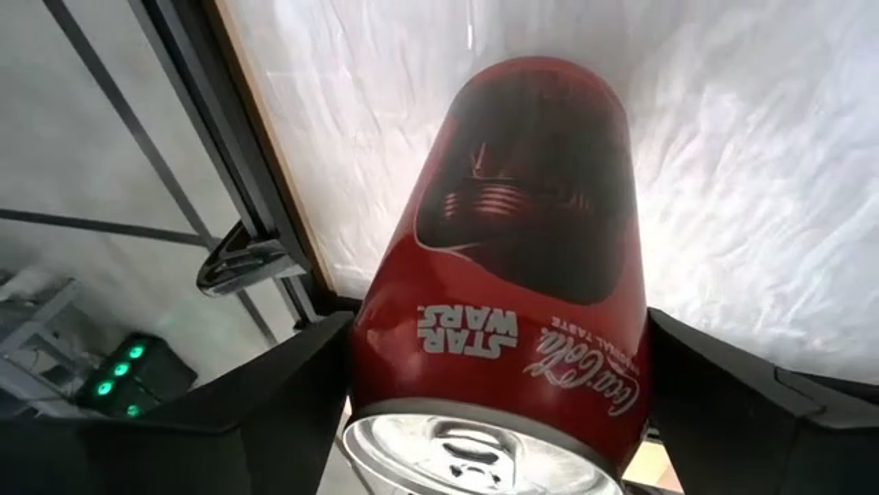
offset from gripper axis to the red can at column 515, row 248: 0.004m to the right / 0.027m up
